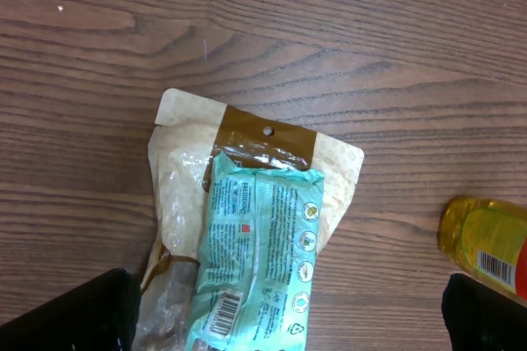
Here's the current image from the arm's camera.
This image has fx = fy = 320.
Check whether the teal packet at pixel <250, 310> sits less than 20 centimetres away from the jaw tips. True or false?
Answer:
True.
Check whether the yellow bottle at pixel <507, 244> sits less than 40 centimetres away from the jaw tips. True or false?
Answer:
True.
